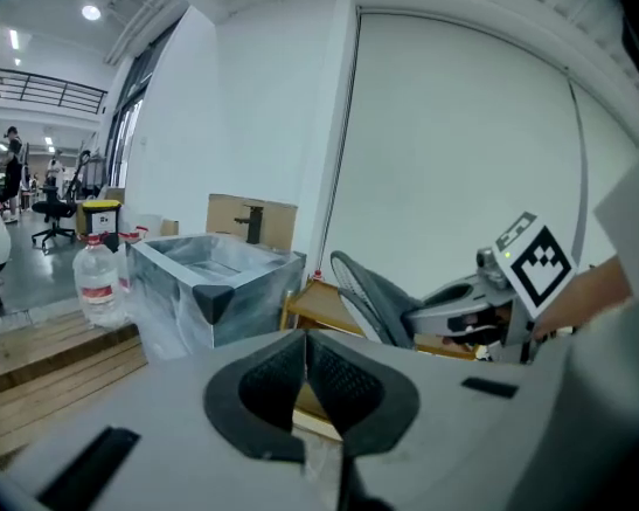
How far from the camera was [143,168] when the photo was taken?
3.946 ft

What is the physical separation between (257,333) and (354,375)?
0.518 m

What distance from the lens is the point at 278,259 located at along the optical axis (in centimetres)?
63.2

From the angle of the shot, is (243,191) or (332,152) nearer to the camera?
(332,152)

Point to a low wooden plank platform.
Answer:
[33, 367]

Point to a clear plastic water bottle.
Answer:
(99, 281)

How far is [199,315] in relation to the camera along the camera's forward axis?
0.315 m

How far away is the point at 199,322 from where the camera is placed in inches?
12.57

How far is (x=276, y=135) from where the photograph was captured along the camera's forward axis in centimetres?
76.4

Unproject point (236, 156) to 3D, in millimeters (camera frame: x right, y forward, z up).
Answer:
(-471, 848, 571)

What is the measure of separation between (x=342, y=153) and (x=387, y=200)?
1.122 feet

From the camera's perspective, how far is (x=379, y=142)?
794mm

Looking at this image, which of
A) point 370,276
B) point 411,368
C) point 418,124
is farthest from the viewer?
point 418,124

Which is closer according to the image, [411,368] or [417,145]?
[411,368]

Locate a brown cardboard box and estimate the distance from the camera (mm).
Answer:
[279, 225], 817 mm

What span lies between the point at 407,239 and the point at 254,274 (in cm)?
74.2

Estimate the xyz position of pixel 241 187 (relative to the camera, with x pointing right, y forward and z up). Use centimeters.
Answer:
(-43.1, 86.8, 37.4)

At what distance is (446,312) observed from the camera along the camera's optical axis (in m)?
0.167

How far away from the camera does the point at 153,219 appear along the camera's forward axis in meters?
1.057

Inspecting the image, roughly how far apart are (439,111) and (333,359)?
1181 mm
